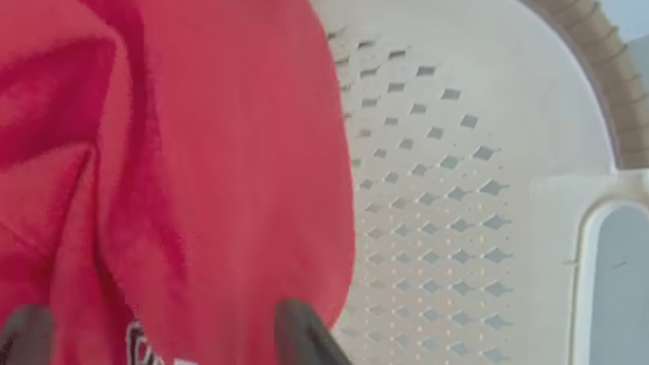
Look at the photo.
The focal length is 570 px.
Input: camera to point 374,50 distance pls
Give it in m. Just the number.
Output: 0.183
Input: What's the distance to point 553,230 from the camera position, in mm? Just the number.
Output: 183
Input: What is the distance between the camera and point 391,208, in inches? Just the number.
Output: 8.6
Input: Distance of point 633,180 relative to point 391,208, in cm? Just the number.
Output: 7.5
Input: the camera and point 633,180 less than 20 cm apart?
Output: yes
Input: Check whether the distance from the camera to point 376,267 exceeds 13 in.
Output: no
